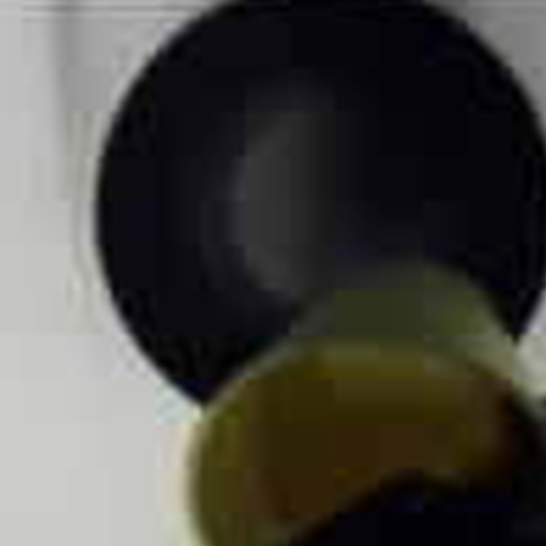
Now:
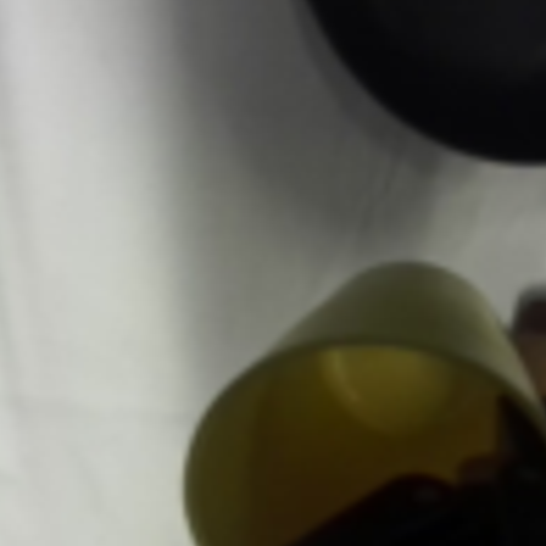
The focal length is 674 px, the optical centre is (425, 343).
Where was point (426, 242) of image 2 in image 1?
hidden
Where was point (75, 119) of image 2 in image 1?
out of view
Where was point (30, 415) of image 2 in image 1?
out of view
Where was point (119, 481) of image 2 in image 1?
out of view
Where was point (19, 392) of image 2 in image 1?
out of view
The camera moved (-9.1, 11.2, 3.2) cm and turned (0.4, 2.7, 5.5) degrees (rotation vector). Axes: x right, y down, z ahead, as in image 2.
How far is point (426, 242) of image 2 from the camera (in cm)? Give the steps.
Match in image 1: hidden, so can't triangulate
Estimated depth: about 31.1 cm
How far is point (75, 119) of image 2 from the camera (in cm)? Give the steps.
Match in image 1: out of view, so can't triangulate
Estimated depth: about 27.1 cm
